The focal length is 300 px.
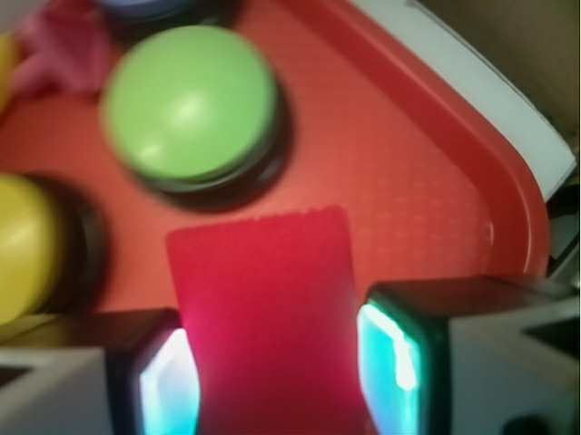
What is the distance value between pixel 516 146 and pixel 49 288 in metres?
0.228

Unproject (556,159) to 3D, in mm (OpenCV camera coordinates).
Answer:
(143, -32, 139)

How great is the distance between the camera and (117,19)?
14.7 cm

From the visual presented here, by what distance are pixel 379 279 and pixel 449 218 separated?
4.4 cm

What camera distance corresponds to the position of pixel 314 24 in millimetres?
156

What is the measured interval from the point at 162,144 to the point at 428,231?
0.123 meters

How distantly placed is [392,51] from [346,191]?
0.228 feet

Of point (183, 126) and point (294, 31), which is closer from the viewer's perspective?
point (183, 126)

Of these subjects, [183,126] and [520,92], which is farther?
[520,92]

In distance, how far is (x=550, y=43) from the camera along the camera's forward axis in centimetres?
12.7

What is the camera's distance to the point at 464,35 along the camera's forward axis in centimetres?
15.8

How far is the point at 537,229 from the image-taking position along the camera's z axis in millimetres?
116

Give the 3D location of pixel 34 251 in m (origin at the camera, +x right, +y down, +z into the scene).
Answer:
(-0.098, 0.012, 0.115)

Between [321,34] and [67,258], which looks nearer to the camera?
[67,258]

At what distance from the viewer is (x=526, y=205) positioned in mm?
118

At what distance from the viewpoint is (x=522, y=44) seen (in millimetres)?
139

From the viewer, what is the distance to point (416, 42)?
0.157 meters

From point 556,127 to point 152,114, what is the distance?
203mm

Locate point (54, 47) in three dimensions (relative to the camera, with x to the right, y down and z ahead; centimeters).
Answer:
(-11.1, -8.7, 13.6)

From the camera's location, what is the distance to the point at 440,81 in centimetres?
13.2

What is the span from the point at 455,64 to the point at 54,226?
0.694ft
